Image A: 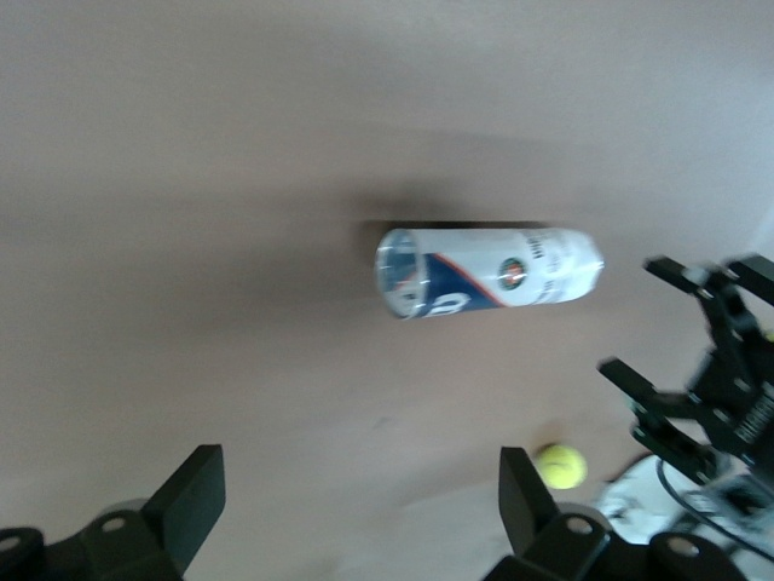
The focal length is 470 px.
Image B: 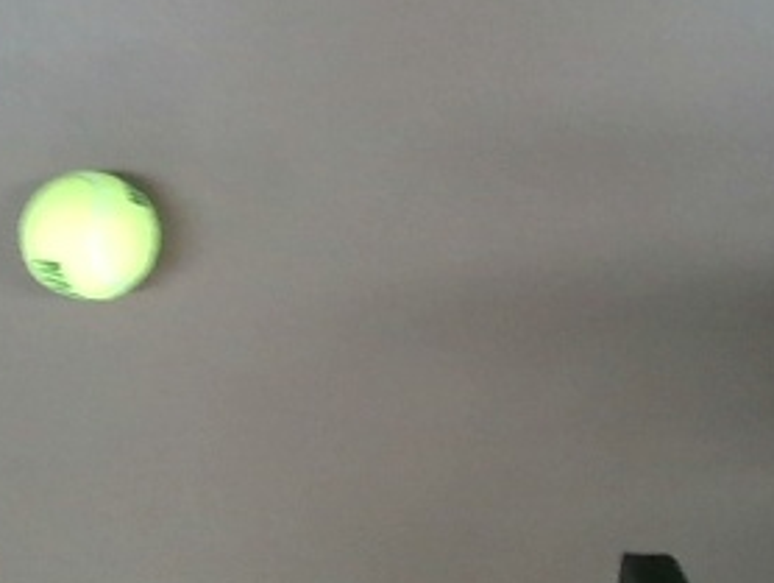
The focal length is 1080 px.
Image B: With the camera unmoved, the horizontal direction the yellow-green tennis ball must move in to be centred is right.
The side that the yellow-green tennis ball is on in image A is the right.
